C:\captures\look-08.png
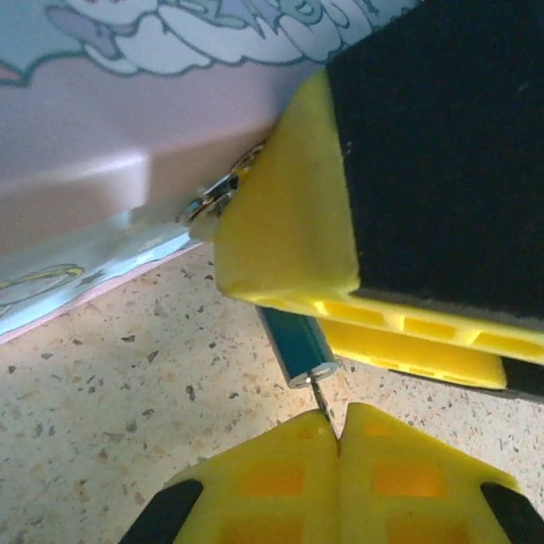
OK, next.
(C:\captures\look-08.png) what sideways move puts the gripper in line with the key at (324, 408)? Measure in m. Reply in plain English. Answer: Best guess: 0.003 m left.
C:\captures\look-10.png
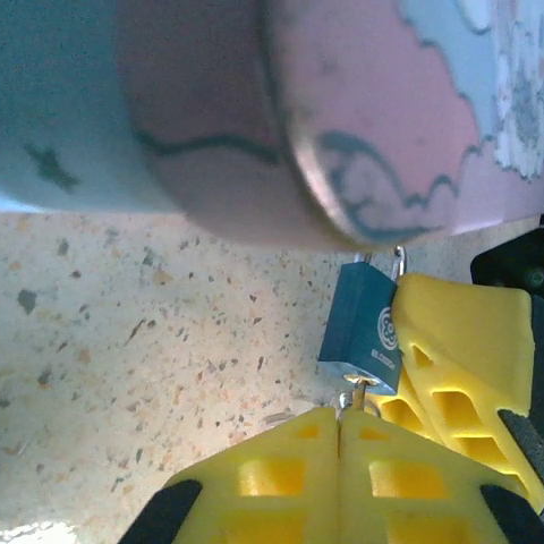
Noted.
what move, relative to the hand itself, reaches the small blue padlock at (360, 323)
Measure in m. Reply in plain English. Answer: Approximately 0.005 m right, 0.015 m up and 0.020 m forward.
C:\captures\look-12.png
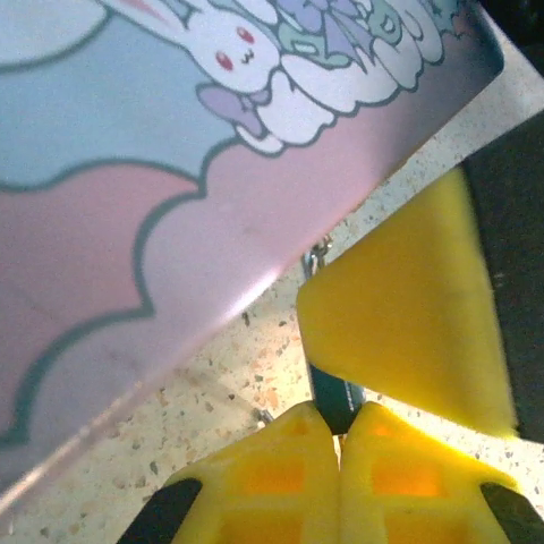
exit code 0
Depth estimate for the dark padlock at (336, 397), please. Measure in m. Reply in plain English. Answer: Depth: 0.089 m.
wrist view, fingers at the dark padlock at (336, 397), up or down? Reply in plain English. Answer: Head up to aim at the dark padlock at (336, 397).
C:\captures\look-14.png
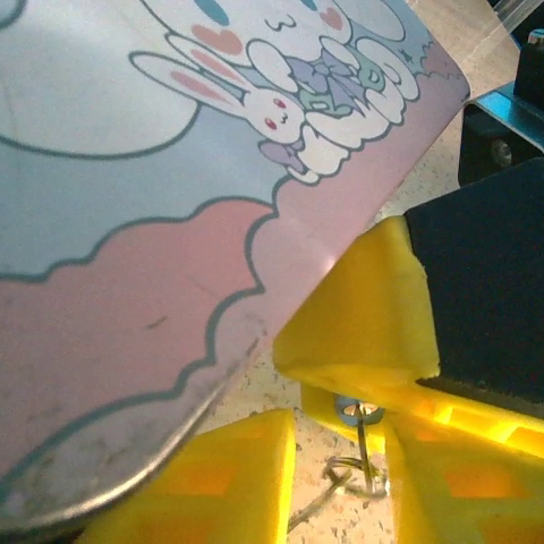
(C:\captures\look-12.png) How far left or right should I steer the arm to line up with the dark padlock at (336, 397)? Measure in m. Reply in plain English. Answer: For the dark padlock at (336, 397): 0.001 m left.
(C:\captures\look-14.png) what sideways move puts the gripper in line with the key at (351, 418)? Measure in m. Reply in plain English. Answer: Looks like 0.003 m right.
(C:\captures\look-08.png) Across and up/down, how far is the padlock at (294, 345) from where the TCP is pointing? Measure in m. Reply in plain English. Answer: The move is 0.010 m left and 0.016 m up.
